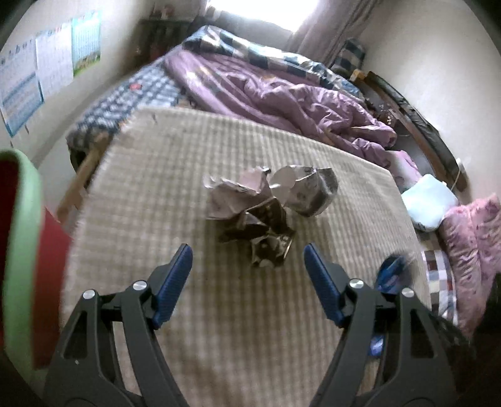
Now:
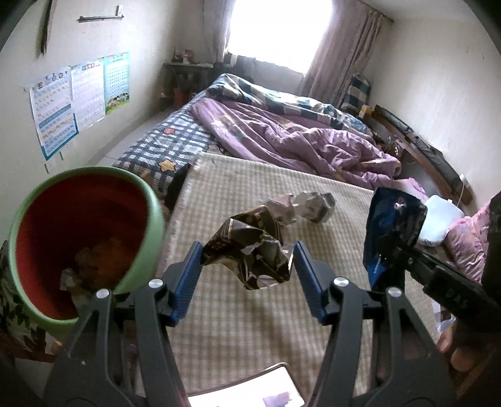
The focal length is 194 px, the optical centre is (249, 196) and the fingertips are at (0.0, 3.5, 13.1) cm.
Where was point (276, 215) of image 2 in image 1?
[237, 207]
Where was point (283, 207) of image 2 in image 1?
[251, 195]
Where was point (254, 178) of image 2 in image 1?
[211, 138]
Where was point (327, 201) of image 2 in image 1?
[326, 182]
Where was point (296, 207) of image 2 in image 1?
[275, 189]
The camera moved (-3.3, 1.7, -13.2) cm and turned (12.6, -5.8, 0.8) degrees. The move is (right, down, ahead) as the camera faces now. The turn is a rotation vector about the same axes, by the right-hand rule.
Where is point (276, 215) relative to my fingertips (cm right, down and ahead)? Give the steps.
In image 1: (237, 207)
Lens distortion: small
Without the rotation = (237, 207) rotated by (-12.6, 5.8, -0.8) degrees = (257, 251)
Shift in y = 251 - 215 = 36 px
Pixels from centre = 251 - 196 = 55 px
Depth = (focal length * move down - pixels from centre * move ahead) / shift = (194 * 1.7 - 55 * (-13.2)) / 36 = (329.8 - (-726)) / 36 = 1055.8 / 36 = 29.3 cm
Right of the camera: about 4.3 cm
Down from the camera: about 2.9 cm
Offset = (right, down, depth) - fingertips = (4.3, 2.9, 29.3) - (0.0, 3.5, 13.1) = (4.3, -0.6, 16.2) cm
Would the fingertips close on that exact spot? no
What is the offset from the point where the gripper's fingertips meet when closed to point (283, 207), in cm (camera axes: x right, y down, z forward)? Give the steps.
In image 1: (251, 195)
Lens distortion: small
Without the rotation = (251, 195) rotated by (-12.6, 5.8, -0.8) degrees = (271, 238)
Shift in y = 238 - 207 = 31 px
Pixels from centre = 238 - 196 = 42 px
Depth = (focal length * move down - pixels from centre * move ahead) / shift = (194 * 1.7 - 42 * (-13.2)) / 31 = (329.8 - (-554.4)) / 31 = 884.2 / 31 = 28.5 cm
Right of the camera: about 5.2 cm
Down from the camera: about 1.6 cm
Offset = (right, down, depth) - fingertips = (5.2, 1.6, 28.5) - (0.0, 3.5, 13.1) = (5.2, -1.9, 15.4) cm
Would the fingertips close on that exact spot? no
